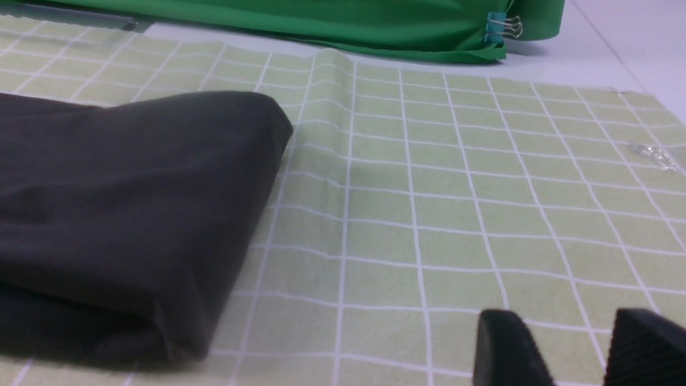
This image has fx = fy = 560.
1. I'm trying to tell which is farther from the camera, the surface at (643, 103) or the surface at (248, 334).
the surface at (643, 103)
2. What is the distance between the surface at (69, 114) and the surface at (643, 103), measured point to point, in centimeters?
55.5 cm
3. Depth of the surface at (69, 114) from the viewer, in centimeters?
40.4 cm
4. Am I right that the surface at (608, 129) is closer to the camera than the surface at (397, 285), or not? Reply YES or NO.
NO
5. For this image, determine the depth of the surface at (466, 319). [centimeters]
32.1 cm
6. how far away is the surface at (215, 237) from the camera in this shot
[centimeters]
29.8 cm
7. In the actual world, the surface at (215, 237) is how far from the surface at (608, 129), in centimeters?
41.7 cm
8. Straight-line distance, the surface at (248, 334) to the surface at (397, 285), in centimeters?
9.5 cm
